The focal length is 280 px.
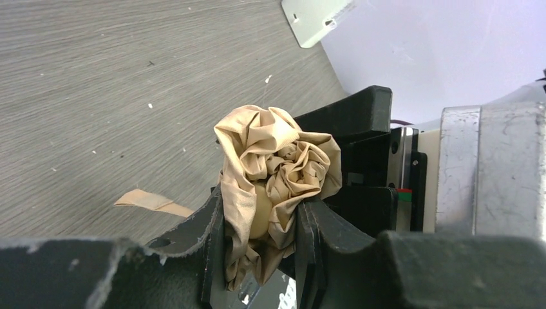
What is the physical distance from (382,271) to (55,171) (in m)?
0.279

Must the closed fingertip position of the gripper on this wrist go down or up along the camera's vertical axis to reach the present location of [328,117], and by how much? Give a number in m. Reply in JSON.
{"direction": "up", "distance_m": 0.038}

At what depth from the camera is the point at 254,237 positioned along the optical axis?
4.43 inches

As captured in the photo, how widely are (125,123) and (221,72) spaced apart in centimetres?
17.1

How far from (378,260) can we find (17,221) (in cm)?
27.1

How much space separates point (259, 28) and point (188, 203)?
0.351 meters

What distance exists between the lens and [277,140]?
0.112 m

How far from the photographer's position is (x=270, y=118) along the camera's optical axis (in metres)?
0.120

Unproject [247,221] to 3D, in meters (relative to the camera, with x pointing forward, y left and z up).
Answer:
(0.092, 0.008, -0.022)

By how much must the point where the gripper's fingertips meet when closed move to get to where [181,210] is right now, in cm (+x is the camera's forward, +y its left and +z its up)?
(15.7, 9.7, -4.3)

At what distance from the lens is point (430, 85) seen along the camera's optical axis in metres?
0.669

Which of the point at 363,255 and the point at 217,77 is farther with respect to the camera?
the point at 217,77

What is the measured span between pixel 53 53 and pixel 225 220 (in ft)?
0.885

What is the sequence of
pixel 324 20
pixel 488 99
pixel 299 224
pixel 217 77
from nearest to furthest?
pixel 299 224, pixel 217 77, pixel 324 20, pixel 488 99

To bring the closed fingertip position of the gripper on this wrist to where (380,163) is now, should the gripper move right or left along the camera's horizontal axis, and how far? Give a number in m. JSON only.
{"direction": "right", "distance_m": 0.063}

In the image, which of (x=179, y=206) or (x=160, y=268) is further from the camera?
(x=179, y=206)

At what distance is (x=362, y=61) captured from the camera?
0.717 m

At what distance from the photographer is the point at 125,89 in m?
0.294

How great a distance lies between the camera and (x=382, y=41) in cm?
67.0

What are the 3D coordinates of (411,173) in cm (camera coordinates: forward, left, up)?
(13.3, -6.7, -0.9)

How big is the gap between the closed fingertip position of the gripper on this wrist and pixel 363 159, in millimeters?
60

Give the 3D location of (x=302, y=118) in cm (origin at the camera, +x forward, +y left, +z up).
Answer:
(16.7, -1.8, 2.2)

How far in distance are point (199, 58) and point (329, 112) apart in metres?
0.290

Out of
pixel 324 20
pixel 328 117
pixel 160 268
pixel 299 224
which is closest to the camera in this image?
pixel 160 268

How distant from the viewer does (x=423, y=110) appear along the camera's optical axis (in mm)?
707

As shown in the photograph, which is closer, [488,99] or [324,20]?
[324,20]

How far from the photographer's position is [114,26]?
0.990 feet
